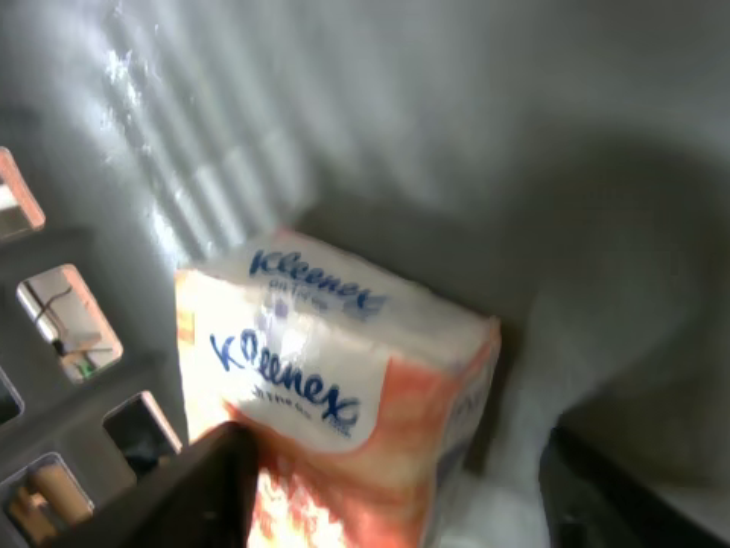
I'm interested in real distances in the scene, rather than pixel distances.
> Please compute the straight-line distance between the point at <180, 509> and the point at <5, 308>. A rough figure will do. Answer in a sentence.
The point at <5, 308> lies at a distance from the point at <180, 509> of about 7cm.
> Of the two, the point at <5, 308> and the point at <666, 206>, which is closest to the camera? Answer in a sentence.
Out of the point at <5, 308> and the point at <666, 206>, closest to the camera is the point at <666, 206>.
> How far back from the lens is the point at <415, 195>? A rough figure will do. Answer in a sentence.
Seen from the camera, the point at <415, 195> lies at a depth of 9cm.
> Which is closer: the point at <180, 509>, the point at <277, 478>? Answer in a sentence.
From the camera's viewpoint, the closer of the point at <180, 509> and the point at <277, 478> is the point at <180, 509>.
